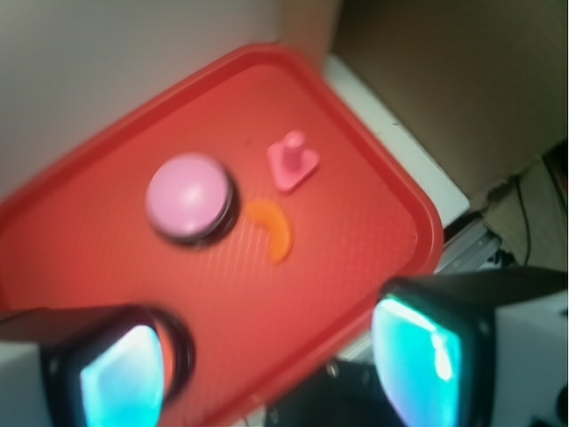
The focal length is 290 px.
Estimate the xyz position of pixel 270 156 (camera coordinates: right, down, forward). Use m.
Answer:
(0.000, -0.061, 0.292)

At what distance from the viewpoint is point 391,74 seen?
283mm

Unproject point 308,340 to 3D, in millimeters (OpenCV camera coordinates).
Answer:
(34, 109, 258)

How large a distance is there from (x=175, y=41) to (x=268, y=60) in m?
0.101

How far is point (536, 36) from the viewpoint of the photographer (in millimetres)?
161

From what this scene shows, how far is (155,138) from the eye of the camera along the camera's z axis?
0.310 meters

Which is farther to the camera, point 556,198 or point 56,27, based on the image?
point 556,198

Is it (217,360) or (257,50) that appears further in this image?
(257,50)

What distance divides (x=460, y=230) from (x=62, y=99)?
1.321ft

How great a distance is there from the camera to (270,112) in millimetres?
312

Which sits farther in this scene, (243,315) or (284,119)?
(284,119)

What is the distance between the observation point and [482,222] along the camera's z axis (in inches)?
10.57

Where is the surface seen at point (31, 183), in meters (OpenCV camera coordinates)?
(-0.253, -0.036, 0.293)

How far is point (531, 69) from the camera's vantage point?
0.579ft

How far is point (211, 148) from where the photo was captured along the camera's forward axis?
11.98 inches

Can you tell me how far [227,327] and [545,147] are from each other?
0.963 feet

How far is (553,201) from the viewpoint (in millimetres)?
269

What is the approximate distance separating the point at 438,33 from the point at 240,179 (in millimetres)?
211

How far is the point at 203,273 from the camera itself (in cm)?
27.4

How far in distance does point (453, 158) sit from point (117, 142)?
344 millimetres

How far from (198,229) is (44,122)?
7.56 inches
